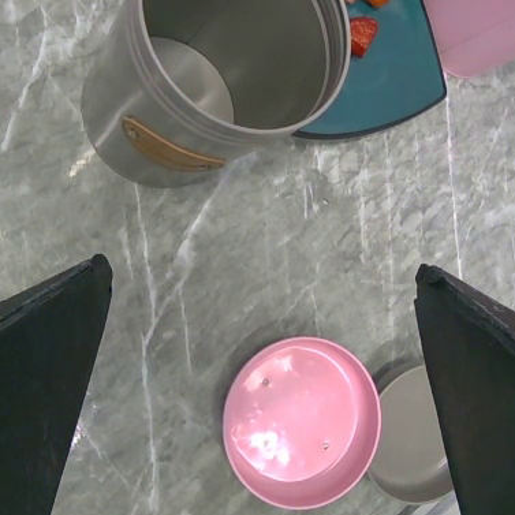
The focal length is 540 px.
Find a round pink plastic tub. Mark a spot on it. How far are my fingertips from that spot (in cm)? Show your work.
Where the fingertips would meet: at (261, 274), depth ≈ 14.9 cm
Round pink plastic tub: at (303, 406), depth ≈ 38.6 cm
Forward = object depth − fingertip depth = 38.6 − 14.9 = 23.7 cm
Right of the fingertips ≈ 2.2 cm
Down from the fingertips ≈ 12.3 cm
Straight-line distance = √(forward² + right² + down²) = √(23.7² + 2.2² + 12.3²) = 26.8 cm
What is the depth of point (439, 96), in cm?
46.5
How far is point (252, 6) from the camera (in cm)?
30.5
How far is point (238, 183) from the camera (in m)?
0.393
